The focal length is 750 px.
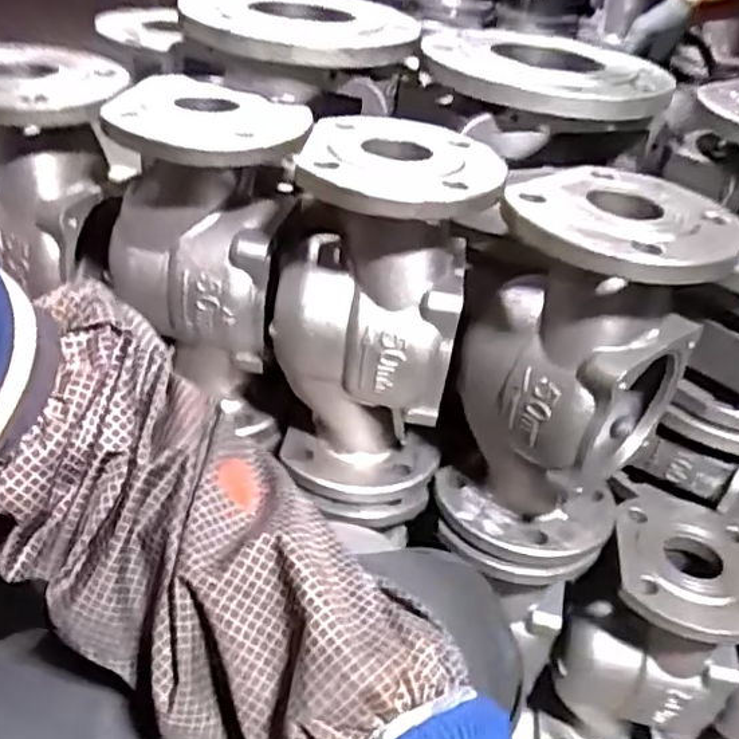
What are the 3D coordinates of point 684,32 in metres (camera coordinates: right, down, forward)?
(0.583, -0.606, 1.553)

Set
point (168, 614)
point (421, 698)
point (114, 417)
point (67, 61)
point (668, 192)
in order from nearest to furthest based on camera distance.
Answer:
point (421, 698), point (168, 614), point (114, 417), point (668, 192), point (67, 61)

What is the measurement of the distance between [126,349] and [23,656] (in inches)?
6.18

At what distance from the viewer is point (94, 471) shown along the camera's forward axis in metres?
0.265

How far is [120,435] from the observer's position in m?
0.264

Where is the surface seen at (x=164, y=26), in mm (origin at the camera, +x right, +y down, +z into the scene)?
(-245, -395, 968)

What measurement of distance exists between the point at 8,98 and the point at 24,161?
0.042 metres

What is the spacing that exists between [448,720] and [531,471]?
16.61 inches

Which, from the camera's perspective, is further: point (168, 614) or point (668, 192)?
point (668, 192)

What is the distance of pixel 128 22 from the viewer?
38.99 inches

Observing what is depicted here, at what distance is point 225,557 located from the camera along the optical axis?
0.244 meters

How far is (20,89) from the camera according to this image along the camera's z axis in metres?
0.582

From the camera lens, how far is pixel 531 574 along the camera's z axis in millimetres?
626

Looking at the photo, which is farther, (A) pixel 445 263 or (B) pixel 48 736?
(A) pixel 445 263

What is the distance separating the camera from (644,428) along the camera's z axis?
2.025ft

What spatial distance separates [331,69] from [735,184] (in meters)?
0.331

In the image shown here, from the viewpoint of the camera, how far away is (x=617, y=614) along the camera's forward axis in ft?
2.270

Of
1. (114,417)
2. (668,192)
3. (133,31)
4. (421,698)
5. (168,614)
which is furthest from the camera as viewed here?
(133,31)

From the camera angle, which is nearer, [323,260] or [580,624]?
[323,260]

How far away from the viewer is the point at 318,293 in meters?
0.600

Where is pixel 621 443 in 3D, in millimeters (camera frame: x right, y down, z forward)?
(206, 64, 623)

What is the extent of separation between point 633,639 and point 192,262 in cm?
51.3

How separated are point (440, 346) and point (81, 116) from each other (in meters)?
0.310
